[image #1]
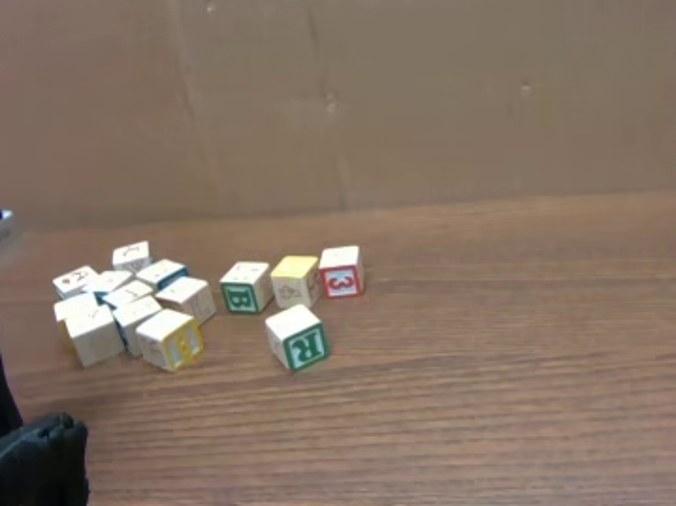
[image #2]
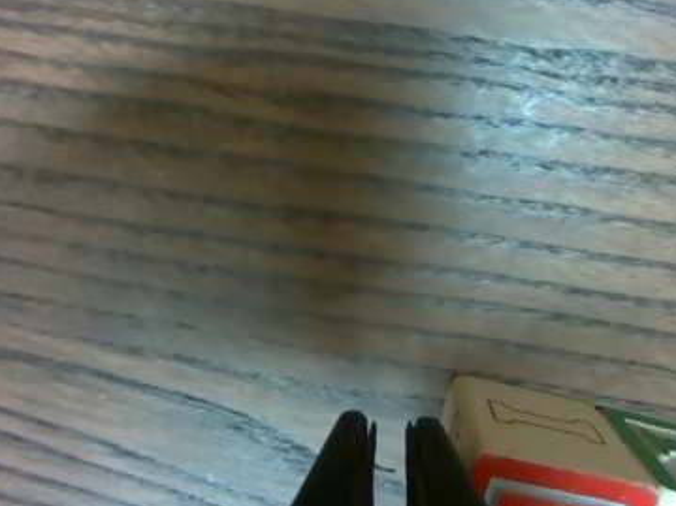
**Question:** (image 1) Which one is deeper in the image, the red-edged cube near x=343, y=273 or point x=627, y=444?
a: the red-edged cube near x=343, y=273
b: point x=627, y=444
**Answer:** a

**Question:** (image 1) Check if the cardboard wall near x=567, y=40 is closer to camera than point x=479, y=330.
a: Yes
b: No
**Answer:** b

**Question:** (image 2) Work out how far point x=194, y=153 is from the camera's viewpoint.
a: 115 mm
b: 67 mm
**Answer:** a

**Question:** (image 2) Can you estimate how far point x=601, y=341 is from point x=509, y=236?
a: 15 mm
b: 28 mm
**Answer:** b

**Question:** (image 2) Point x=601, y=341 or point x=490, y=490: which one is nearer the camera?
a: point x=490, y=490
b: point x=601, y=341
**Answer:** a

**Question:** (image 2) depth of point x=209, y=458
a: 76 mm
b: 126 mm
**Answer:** b

